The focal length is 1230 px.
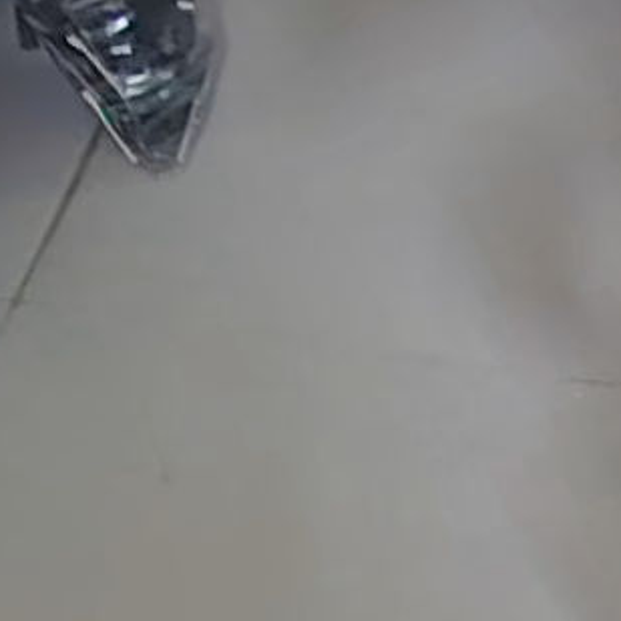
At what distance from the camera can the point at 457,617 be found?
447mm

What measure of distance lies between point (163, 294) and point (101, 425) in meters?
0.08

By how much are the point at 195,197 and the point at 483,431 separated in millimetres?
196

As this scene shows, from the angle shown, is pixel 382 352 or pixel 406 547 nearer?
pixel 406 547

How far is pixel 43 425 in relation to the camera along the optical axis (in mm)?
486

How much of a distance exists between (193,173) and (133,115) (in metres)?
0.04

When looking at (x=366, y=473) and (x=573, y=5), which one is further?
(x=573, y=5)

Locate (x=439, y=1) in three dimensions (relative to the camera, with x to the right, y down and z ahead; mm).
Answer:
(82, -198, 774)

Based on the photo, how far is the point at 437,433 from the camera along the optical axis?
50.1 cm

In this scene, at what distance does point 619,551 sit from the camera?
0.46 m

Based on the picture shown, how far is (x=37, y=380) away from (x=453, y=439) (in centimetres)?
16.6

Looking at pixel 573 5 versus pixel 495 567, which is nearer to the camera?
pixel 495 567

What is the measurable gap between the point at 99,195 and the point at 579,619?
309 millimetres

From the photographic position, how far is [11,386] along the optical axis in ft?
1.62

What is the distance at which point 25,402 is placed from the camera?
1.614 ft

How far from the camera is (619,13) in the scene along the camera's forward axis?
29.35 inches

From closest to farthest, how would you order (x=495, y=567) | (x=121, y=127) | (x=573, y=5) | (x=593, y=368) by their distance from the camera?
1. (x=495, y=567)
2. (x=593, y=368)
3. (x=121, y=127)
4. (x=573, y=5)

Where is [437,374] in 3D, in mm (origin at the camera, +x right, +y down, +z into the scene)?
(54, 27, 522)

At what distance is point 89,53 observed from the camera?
55.8 centimetres

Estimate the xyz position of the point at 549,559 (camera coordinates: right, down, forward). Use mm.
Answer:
(89, 92, 460)

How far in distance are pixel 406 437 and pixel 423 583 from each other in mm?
66

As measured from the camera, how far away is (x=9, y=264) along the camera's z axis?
1.824 feet

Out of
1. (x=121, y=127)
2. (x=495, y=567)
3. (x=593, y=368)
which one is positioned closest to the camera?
(x=495, y=567)
